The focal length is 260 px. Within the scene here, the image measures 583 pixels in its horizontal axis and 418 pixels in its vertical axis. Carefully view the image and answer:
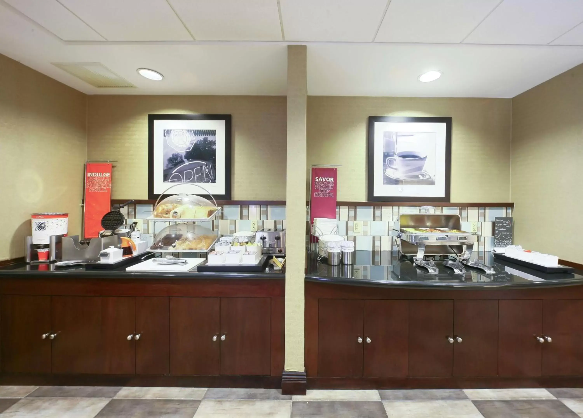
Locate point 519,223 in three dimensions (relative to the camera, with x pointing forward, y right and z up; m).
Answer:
(2.79, 2.43, -0.15)

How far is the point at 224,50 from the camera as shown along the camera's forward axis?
2008 mm

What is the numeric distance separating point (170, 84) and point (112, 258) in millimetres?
1720

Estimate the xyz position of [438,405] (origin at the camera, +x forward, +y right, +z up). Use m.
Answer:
(1.88, 1.06, -1.41)

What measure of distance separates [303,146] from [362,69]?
960 millimetres

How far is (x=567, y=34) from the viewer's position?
1.82 meters

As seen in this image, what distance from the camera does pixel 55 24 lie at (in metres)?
1.79

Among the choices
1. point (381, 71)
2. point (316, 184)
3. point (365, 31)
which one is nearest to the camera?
point (365, 31)

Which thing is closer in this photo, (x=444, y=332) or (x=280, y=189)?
(x=444, y=332)

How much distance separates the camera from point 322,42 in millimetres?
1938

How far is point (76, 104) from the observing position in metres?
2.77

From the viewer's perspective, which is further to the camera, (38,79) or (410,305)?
(38,79)

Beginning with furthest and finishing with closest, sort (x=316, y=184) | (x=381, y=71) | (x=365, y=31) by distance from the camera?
(x=316, y=184) > (x=381, y=71) > (x=365, y=31)

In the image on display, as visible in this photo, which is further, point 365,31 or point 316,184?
point 316,184

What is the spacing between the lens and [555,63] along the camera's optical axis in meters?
2.18

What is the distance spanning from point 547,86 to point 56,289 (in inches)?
182

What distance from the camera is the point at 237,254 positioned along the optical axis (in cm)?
211

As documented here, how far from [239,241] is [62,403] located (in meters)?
1.70

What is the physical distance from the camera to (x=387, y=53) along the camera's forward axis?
2035 millimetres

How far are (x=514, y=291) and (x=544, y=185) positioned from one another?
1.23 meters

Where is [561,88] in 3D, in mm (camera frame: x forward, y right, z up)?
(2348, 2416, 1080)

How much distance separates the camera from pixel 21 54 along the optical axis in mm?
2139

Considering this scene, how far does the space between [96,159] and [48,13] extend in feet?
5.01
